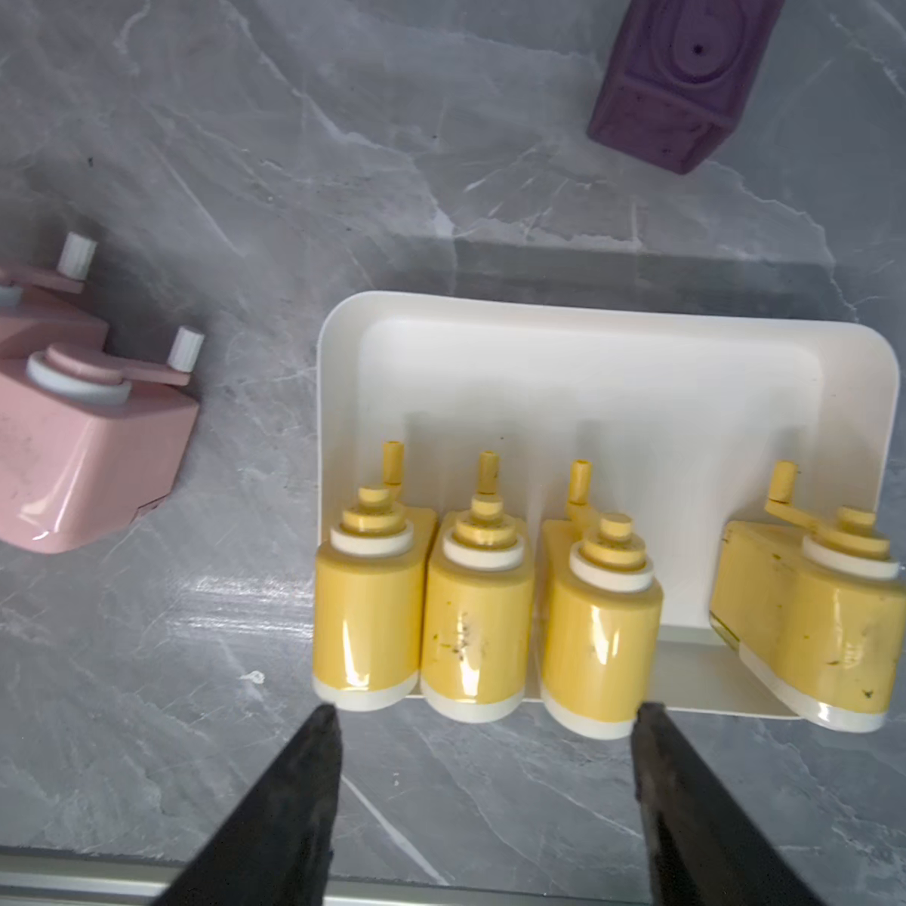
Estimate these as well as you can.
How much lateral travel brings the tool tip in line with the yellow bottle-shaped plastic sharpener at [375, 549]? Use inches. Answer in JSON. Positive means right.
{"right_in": -1.8}
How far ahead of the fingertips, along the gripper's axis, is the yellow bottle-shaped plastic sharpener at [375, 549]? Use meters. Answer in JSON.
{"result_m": 0.103}
